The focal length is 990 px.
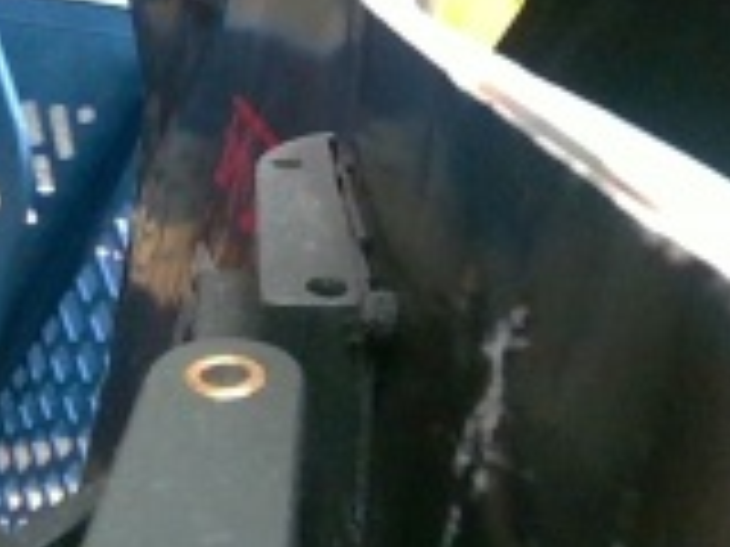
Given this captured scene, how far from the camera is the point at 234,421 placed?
0.227 feet

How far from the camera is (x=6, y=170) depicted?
0.231 m

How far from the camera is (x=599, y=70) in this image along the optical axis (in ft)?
5.891

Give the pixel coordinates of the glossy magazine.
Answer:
[572,371]

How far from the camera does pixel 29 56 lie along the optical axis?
0.295 meters

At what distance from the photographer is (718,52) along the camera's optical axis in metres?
1.634

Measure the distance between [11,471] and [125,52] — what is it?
0.672ft

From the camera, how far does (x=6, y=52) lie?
28.8cm

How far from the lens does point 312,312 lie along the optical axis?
85mm

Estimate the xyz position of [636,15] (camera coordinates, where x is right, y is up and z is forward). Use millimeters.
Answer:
(466, 450, 1730)

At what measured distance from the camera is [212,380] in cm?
7.5

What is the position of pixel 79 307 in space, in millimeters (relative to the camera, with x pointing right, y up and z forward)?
(-110, -13, 373)
